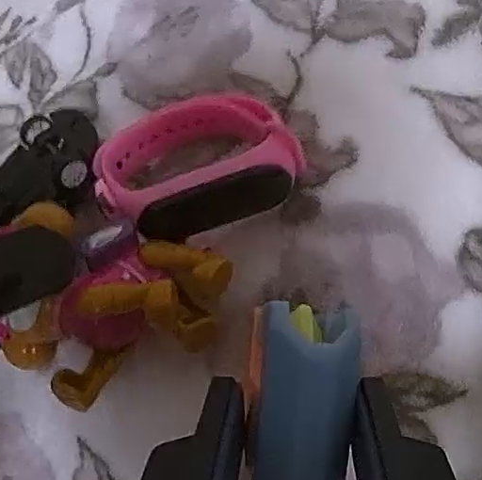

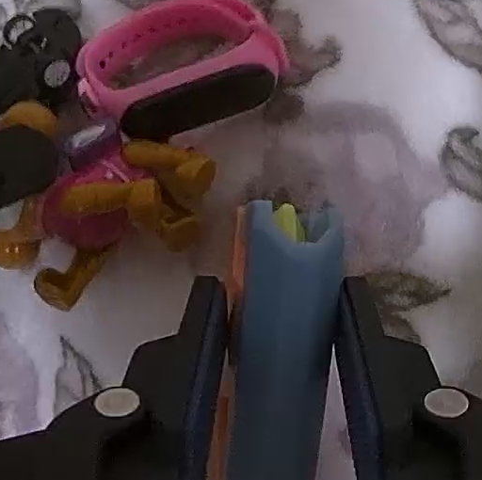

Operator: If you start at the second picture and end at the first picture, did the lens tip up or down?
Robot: up
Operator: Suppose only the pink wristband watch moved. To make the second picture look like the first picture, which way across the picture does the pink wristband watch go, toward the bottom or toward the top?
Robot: toward the bottom
